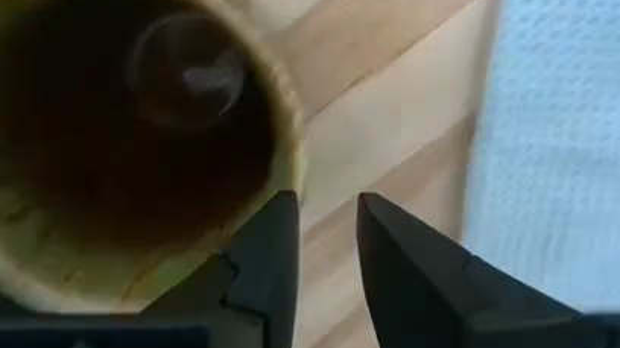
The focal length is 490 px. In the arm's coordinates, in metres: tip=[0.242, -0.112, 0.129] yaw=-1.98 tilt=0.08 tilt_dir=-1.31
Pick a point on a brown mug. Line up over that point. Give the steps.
Brown mug: at (105, 129)
Going straight down, the gripper lands at: (289, 86)
Gap right in the image: about -0.078 m
Gap up in the image: about -0.009 m
Image right, in the arm's axes = (cos(yaw), sin(yaw)) = (cos(-1.98), sin(-1.98)) = (-0.398, -0.917)
Image up, in the arm's axes = (-sin(yaw), cos(yaw)) = (0.917, -0.398)
Move = gap right * image right + gap up * image up = -0.078 * (-0.398, -0.917) + (-0.009) * (0.917, -0.398) = (0.023, 0.075) m
Target = tip + move = (0.242, -0.112) + (0.023, 0.075) = (0.265, -0.037) m
Length of the move = sqrt(0.023^2 + 0.075^2) = 0.078 m
Already lined up (within 0.02 m)? 0.078 >= 0.02, so no
